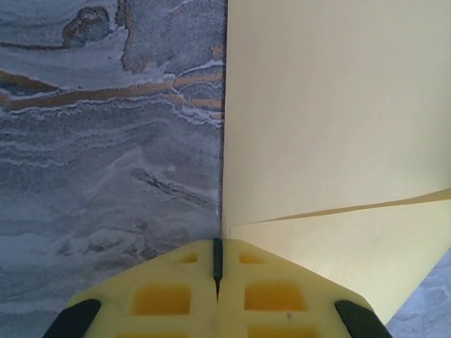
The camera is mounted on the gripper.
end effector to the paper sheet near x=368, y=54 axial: 2.6 centimeters
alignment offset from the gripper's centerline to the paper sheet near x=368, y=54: right by 3.9 centimeters and up by 4.6 centimeters
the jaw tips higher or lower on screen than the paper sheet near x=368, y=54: lower
